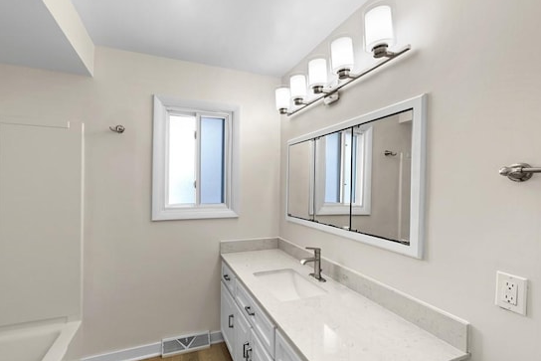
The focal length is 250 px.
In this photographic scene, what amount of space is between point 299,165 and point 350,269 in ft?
2.90

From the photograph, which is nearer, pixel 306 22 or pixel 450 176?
pixel 450 176

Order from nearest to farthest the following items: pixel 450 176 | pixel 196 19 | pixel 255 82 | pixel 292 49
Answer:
pixel 450 176 → pixel 196 19 → pixel 292 49 → pixel 255 82

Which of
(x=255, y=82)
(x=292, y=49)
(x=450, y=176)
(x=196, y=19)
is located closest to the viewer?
(x=450, y=176)

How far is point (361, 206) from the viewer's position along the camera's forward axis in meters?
1.47

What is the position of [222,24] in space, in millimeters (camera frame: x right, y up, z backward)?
(-315, 993, -1612)

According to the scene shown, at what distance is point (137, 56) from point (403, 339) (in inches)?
93.0

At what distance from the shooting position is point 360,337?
1.02 meters

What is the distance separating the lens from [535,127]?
2.74 ft

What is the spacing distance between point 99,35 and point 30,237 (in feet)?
4.73

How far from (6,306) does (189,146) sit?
5.43 ft

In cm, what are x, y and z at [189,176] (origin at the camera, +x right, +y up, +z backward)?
(-72, 3, -218)

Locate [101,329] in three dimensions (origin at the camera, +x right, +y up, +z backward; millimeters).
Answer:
(-1253, -1105, -1768)

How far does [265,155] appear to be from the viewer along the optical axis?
231cm

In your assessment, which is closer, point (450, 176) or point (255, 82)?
point (450, 176)

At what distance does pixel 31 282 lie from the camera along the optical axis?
159cm

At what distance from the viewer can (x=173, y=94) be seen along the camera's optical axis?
1.98 metres

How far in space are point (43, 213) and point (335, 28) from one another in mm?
2300

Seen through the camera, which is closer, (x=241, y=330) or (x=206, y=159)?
(x=241, y=330)

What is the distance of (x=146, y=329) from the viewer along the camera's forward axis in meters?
1.90

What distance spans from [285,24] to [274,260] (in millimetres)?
1661

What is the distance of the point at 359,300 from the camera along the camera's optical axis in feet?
4.43

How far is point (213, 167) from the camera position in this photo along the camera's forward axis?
225 cm
